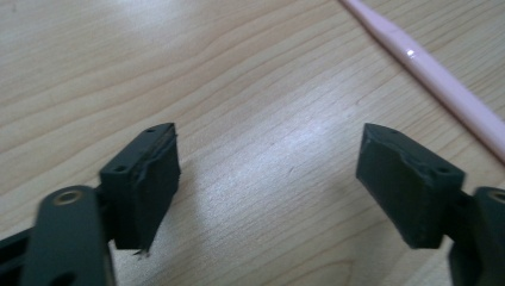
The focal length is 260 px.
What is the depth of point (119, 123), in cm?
12.3
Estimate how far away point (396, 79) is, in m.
0.137
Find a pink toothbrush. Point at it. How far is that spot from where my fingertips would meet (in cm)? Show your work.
Where the fingertips would meet: pixel (275, 147), depth ≈ 11.2 cm
Pink toothbrush: pixel (485, 123), depth ≈ 12.5 cm
Forward = object depth - fingertip depth = 12.5 - 11.2 = 1.3 cm
Right of the fingertips ≈ 10.4 cm
Down from the fingertips ≈ -1.2 cm
Total distance = √(forward² + right² + down²) = √(1.3² + 10.4² + (-1.2)²) = 10.5 cm
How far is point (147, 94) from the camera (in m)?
0.130
